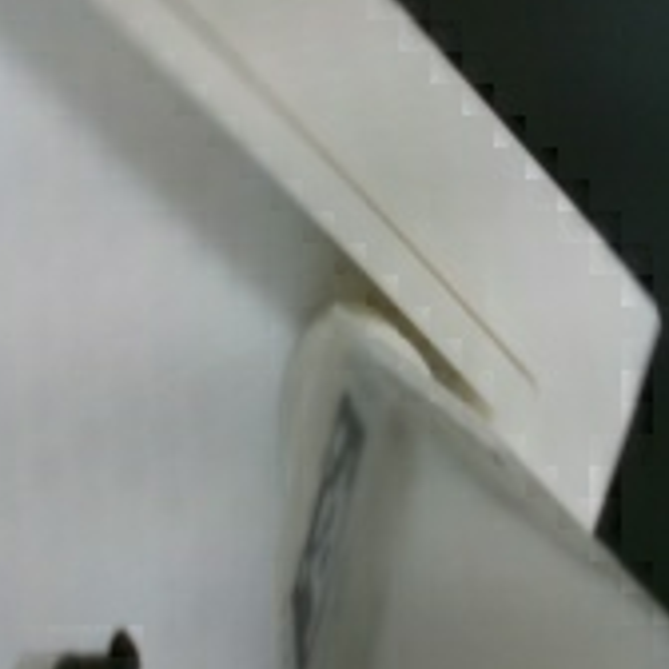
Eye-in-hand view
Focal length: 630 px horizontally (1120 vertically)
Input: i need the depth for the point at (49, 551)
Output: ~0.145 metres.
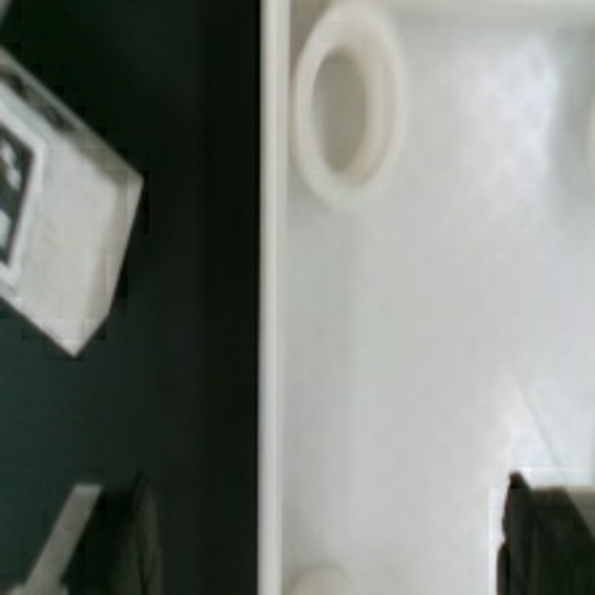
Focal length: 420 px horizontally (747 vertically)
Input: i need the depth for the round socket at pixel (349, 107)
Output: ~0.148 metres.
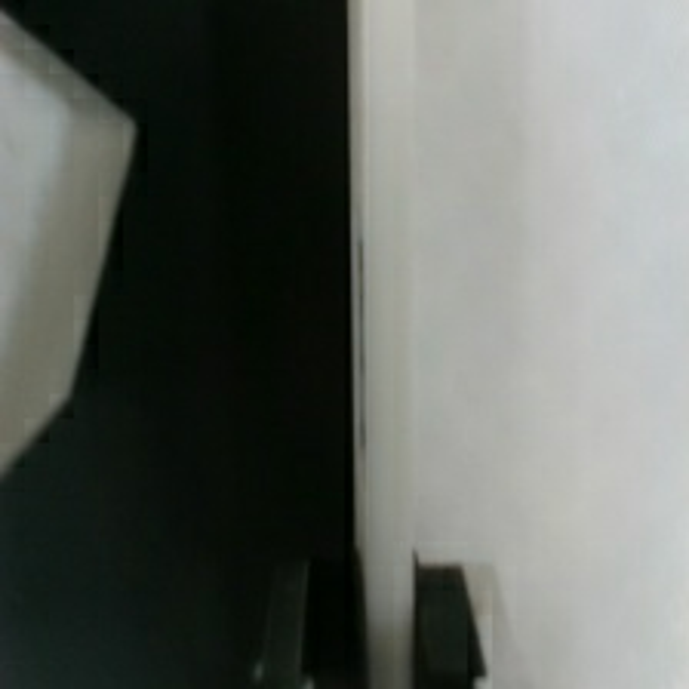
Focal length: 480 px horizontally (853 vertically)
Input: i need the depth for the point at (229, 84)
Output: ~0.083 metres.
